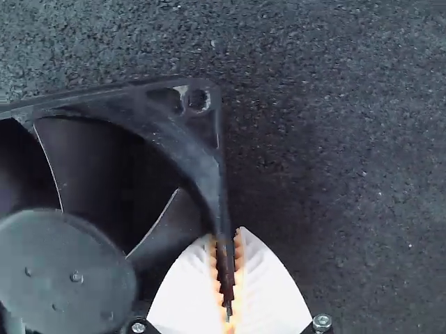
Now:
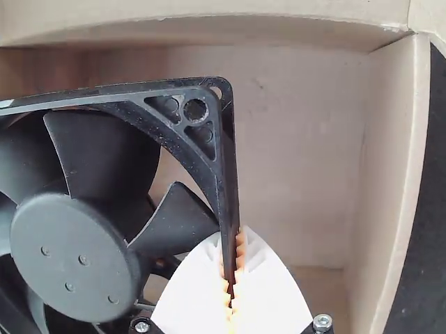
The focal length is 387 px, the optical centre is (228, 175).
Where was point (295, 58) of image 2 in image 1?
out of view
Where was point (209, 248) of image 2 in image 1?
moved
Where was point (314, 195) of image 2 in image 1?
out of view
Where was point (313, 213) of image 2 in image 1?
out of view
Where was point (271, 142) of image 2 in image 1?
out of view
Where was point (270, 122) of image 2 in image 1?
out of view
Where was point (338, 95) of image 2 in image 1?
out of view
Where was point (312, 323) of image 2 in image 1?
on the gripper
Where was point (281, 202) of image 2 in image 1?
out of view
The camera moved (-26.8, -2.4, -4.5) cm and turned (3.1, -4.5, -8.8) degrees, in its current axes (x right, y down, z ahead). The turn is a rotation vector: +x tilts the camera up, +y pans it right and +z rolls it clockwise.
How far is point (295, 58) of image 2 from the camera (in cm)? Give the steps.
Same point in image 1: out of view, so can't triangulate
Depth by eye ≈ 19.3 cm
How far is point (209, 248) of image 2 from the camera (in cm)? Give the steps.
Same point in image 1: it moved, so can't triangulate
Depth by eye ≈ 12.9 cm
